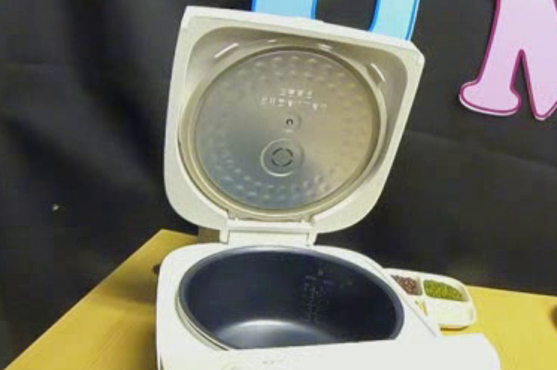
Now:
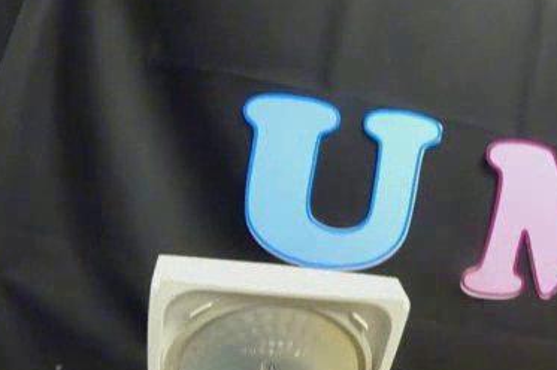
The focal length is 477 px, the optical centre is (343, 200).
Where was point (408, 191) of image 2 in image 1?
[410, 5]
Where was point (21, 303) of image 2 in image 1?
[20, 136]
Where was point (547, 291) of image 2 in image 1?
[542, 112]
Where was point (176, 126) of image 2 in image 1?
out of view
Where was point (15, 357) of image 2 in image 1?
[14, 198]
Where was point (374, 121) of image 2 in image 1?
out of view
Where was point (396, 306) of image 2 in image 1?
[411, 58]
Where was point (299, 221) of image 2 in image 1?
hidden
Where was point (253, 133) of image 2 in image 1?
out of view
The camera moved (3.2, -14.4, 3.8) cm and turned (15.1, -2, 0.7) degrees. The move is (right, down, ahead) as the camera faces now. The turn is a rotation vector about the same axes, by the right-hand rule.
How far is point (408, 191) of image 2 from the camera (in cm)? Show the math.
Match in image 1: (410, 5)
Lens distortion: too large to triangulate
Depth ≈ 77.0 cm
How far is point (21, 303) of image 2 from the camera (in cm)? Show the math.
Match in image 1: (20, 136)
Lens distortion: too large to triangulate
Depth ≈ 74.5 cm
